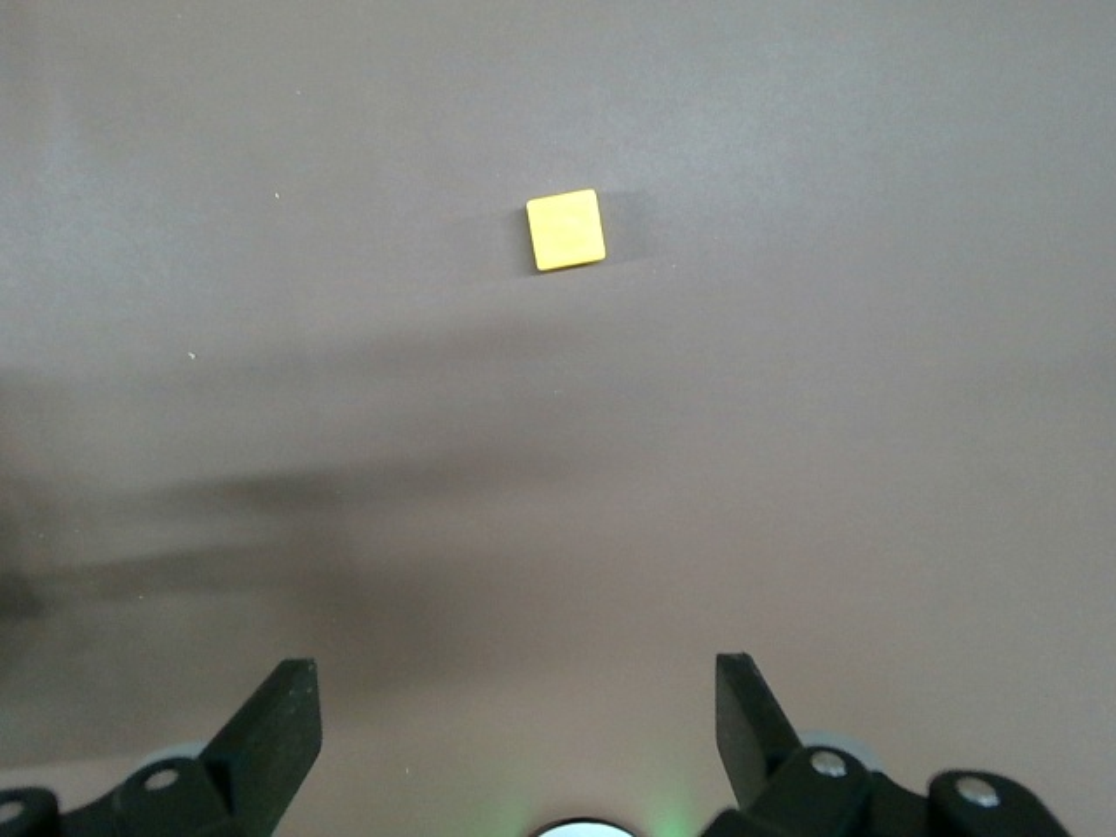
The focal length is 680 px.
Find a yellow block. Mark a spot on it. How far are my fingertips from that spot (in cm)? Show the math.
Where the fingertips would meet: at (517, 666), depth ≈ 16.4 cm
Yellow block: at (567, 236), depth ≈ 49.1 cm
Forward = object depth − fingertip depth = 49.1 − 16.4 = 32.7 cm
Right of the fingertips ≈ 1.5 cm
Down from the fingertips ≈ -19.4 cm
Total distance = √(forward² + right² + down²) = √(32.7² + 1.5² + (-19.4)²) = 38.1 cm
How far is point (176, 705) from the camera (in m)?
0.648
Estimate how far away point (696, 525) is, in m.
0.589
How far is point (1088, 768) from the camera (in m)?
0.647
